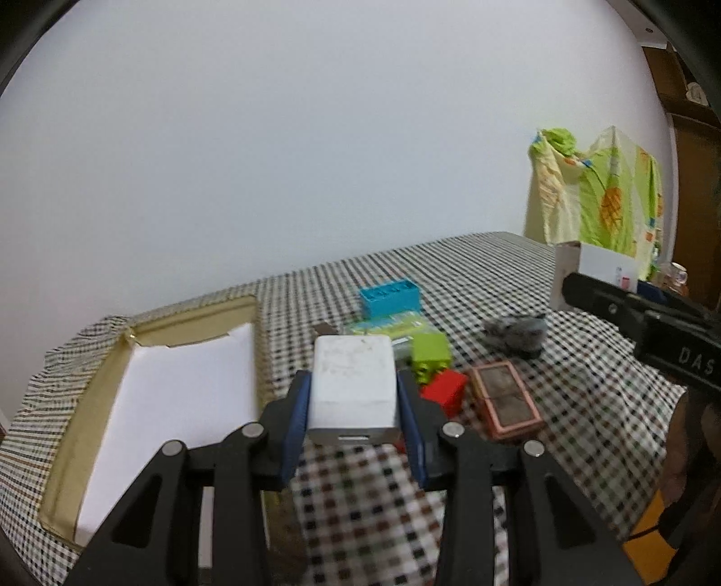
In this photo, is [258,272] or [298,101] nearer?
[298,101]

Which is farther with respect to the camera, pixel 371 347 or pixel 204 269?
pixel 204 269

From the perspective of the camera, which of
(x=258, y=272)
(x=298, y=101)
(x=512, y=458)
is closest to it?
(x=512, y=458)

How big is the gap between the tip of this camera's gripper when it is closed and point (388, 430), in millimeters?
38

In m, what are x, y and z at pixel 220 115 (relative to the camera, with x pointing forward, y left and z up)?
(0.360, 0.251, 0.339)

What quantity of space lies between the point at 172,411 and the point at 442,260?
1.593 feet

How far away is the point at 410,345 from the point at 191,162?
18.75 inches

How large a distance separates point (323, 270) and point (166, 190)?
0.348 metres

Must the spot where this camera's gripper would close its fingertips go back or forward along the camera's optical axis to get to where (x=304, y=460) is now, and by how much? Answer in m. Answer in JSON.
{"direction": "forward", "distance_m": 0.046}

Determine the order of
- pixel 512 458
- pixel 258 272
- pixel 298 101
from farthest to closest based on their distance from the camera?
pixel 258 272 > pixel 298 101 > pixel 512 458

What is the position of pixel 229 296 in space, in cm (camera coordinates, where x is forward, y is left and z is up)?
(46.2, 23.8, 1.4)

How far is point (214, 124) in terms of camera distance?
0.365 meters

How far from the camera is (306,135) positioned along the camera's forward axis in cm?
43.5

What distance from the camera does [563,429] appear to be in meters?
0.160

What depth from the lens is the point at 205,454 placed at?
66mm

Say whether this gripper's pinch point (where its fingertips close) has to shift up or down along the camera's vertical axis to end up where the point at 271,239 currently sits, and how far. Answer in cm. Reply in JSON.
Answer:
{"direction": "up", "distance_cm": 16.0}

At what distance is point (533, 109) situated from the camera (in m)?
0.553

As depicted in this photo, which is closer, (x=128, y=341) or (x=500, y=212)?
(x=128, y=341)

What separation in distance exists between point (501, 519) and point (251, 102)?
0.627 meters

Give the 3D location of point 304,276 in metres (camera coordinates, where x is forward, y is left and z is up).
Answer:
(0.495, 0.101, 0.050)

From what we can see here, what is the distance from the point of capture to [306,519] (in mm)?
134

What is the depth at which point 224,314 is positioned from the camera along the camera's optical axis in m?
0.311

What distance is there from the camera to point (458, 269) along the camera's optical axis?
0.461 metres

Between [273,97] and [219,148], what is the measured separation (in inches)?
5.36

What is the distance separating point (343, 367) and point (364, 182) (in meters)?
0.482

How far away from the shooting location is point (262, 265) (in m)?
0.514

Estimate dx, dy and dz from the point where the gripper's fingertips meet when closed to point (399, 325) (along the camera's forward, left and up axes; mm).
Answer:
(147, -40, 13)
